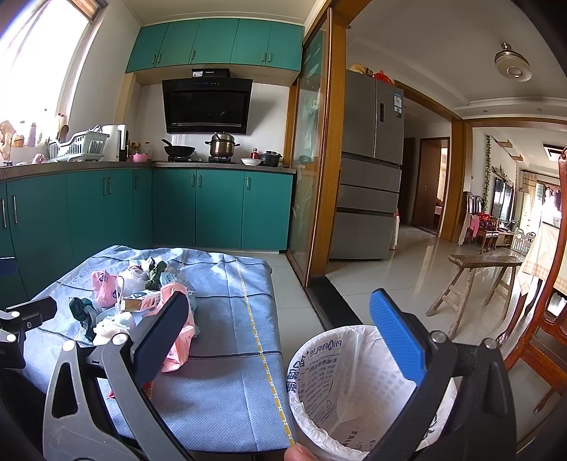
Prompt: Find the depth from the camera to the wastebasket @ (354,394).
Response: 0.37 m

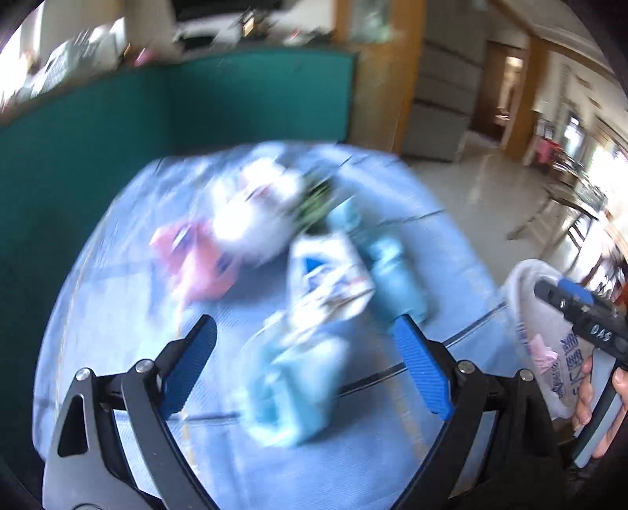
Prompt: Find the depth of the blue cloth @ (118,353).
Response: 0.16 m

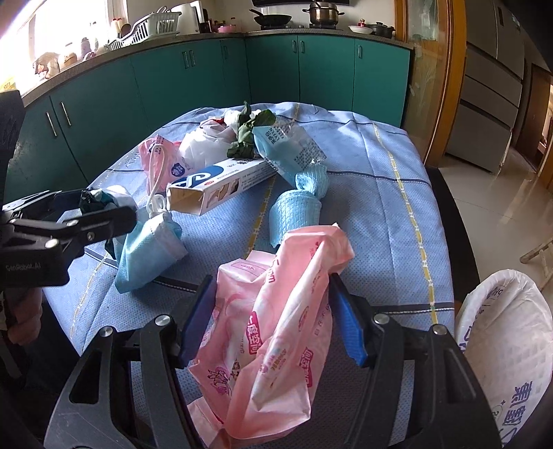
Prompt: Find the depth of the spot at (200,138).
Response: 0.21 m

